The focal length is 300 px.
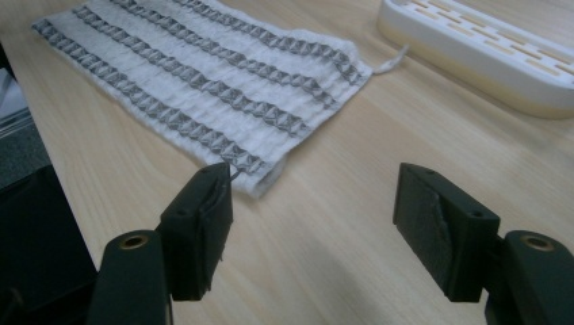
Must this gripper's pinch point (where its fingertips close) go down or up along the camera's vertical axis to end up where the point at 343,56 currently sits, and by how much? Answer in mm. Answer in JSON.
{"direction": "up", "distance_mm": 84}

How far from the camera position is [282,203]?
0.530 ft

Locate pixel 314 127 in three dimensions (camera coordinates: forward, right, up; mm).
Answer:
(183, 17, 21)

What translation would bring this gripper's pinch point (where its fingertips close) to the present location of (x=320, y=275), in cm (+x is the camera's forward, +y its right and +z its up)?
(2.7, 0.7, -4.7)

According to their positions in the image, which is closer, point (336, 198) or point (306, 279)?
point (306, 279)

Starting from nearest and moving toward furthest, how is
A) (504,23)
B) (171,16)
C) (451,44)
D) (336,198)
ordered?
(336,198)
(451,44)
(504,23)
(171,16)

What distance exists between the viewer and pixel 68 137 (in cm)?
19.2

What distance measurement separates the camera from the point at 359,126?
19.2 cm

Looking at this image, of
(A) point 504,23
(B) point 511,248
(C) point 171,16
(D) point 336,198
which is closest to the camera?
(B) point 511,248

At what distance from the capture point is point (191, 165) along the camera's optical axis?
178 mm

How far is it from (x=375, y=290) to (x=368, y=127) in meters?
0.100

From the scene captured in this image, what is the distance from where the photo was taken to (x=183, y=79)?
0.218 meters

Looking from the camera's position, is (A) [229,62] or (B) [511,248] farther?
(A) [229,62]

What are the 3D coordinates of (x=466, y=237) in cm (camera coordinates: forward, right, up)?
(6.8, 4.2, -1.8)

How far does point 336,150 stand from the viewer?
0.593 ft

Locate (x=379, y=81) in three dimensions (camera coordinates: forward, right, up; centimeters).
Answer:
(21.6, 6.9, 5.9)

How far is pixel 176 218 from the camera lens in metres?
0.067

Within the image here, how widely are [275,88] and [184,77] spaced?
7.0 centimetres

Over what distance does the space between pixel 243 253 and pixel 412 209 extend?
0.088m

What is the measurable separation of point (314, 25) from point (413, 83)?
104 mm

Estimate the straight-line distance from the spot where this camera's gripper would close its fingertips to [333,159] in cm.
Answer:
6.9

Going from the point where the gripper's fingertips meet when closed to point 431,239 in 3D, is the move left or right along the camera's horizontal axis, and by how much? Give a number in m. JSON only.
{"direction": "right", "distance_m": 0.031}

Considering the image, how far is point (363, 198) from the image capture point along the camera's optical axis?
162 millimetres

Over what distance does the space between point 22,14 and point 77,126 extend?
18.4cm

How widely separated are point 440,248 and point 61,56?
30.3 cm

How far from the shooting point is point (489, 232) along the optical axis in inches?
2.65
